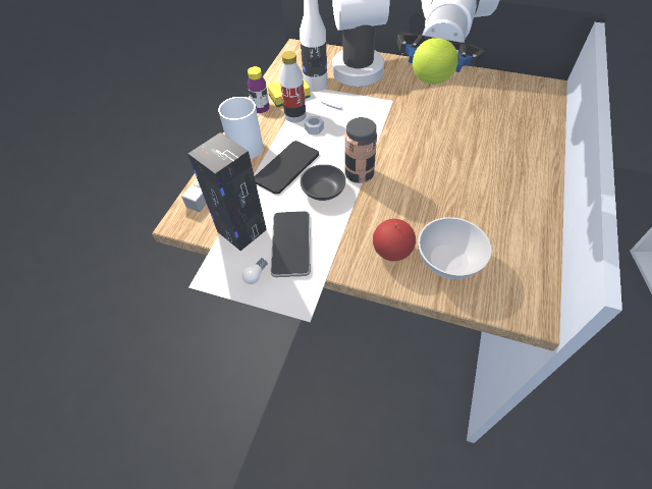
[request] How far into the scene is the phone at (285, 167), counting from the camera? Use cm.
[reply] 91.6 centimeters.
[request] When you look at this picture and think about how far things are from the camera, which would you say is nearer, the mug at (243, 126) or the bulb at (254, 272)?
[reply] The bulb.
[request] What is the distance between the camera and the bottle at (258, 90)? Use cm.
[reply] 99.0 centimeters.
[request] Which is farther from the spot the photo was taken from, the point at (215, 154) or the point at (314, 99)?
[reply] The point at (314, 99).
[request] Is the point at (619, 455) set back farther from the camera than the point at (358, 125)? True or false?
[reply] True.
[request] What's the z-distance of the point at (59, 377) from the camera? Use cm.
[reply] 132.7 centimeters.
